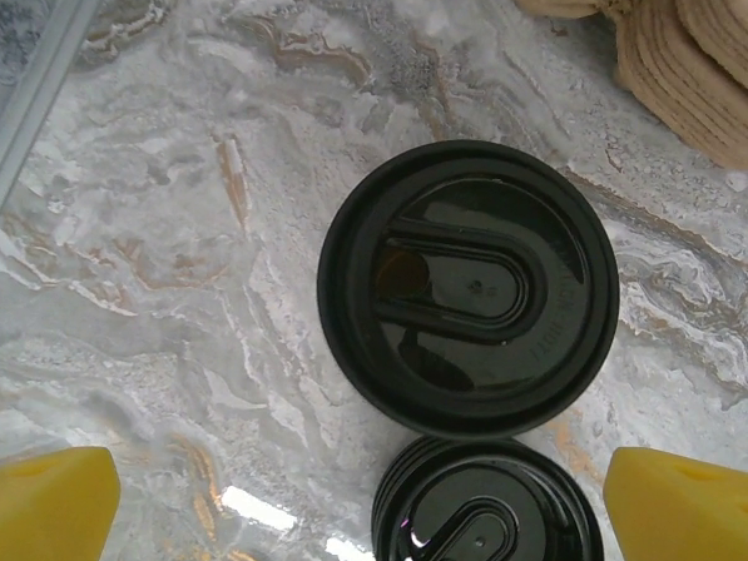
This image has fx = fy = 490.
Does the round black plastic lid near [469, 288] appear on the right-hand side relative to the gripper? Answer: yes
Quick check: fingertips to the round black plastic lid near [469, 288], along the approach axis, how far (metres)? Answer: That'd be 0.054 m.
